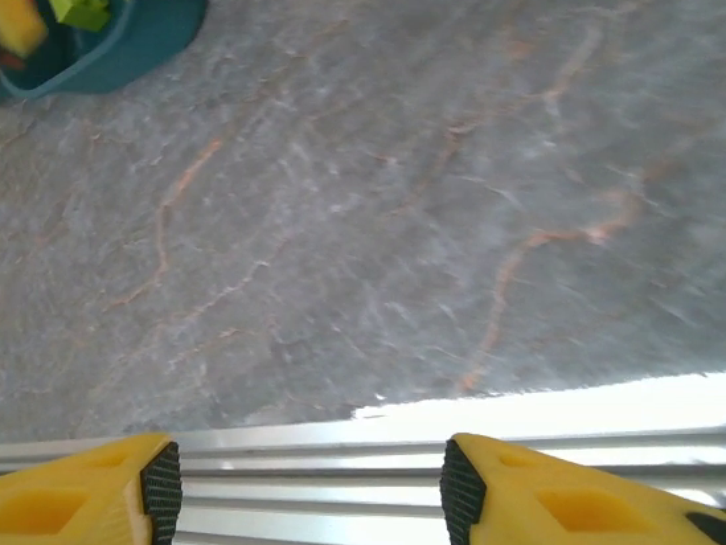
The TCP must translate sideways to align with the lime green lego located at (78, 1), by 16 cm to the left.
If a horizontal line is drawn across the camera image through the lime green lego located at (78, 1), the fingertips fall below it.
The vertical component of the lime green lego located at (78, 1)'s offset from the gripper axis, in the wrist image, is 8 cm up.
